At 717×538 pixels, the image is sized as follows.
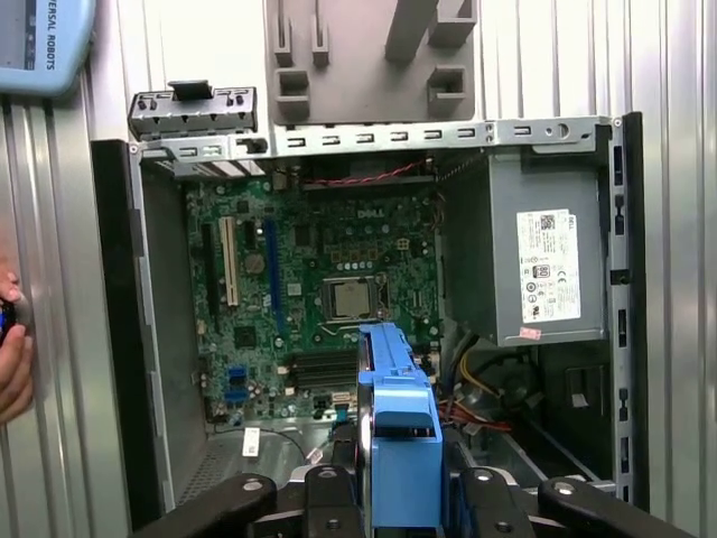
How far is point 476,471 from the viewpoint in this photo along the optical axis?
4.46 inches

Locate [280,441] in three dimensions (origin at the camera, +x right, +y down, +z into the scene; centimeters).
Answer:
(-7.6, 16.3, 43.4)

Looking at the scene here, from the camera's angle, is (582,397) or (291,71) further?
(291,71)

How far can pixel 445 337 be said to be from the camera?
464 millimetres

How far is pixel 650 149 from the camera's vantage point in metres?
0.47

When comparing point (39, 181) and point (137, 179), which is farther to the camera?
point (39, 181)

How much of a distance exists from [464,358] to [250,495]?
0.36 meters

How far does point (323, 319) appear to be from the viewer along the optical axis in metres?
0.45

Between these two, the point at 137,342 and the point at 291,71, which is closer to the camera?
the point at 137,342

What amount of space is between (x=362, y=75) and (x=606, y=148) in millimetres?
248

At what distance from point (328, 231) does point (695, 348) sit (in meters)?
0.42

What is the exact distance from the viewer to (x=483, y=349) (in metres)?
0.47

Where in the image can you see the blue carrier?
(400, 450)

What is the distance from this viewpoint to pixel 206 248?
428mm

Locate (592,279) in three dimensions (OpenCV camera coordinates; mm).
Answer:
(166, 4, 312)

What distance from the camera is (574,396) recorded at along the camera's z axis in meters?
0.32

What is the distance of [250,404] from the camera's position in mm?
447

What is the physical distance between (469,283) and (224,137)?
0.22 meters
